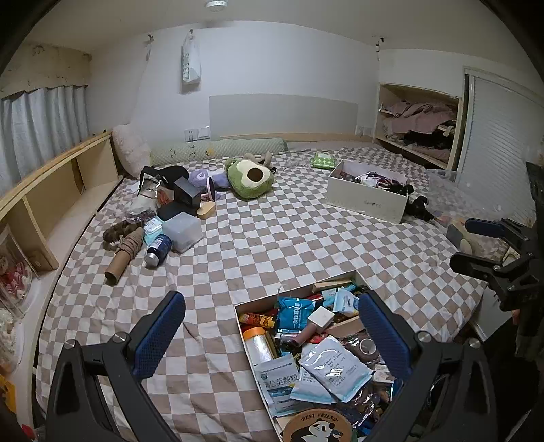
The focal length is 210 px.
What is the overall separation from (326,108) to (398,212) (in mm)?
1138

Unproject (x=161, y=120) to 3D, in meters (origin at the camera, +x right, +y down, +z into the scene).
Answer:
(-0.713, -0.739, 1.092)

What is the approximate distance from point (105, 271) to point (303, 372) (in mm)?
548

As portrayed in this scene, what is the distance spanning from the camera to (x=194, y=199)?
66.7cm

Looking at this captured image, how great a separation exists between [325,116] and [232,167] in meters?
1.056

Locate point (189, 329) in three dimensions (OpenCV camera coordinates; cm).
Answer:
(-15.4, 18.5, 34.8)

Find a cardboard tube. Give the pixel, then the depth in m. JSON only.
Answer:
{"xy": [124, 257], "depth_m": 0.458}

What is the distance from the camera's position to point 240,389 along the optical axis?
0.265m

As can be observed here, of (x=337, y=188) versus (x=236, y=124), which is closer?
(x=337, y=188)

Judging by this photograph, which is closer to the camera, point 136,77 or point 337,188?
point 337,188

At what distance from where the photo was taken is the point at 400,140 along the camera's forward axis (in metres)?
1.383

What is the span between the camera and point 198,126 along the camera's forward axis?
3.957 ft

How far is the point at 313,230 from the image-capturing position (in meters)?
0.642

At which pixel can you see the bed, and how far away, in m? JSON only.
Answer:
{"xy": [272, 238], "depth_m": 0.611}

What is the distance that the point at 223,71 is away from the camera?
1022 millimetres

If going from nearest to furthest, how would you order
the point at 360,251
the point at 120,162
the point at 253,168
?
the point at 360,251
the point at 253,168
the point at 120,162

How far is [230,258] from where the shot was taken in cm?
54.4

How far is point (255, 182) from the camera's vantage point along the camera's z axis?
2.548 feet

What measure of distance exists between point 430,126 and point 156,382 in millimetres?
1820
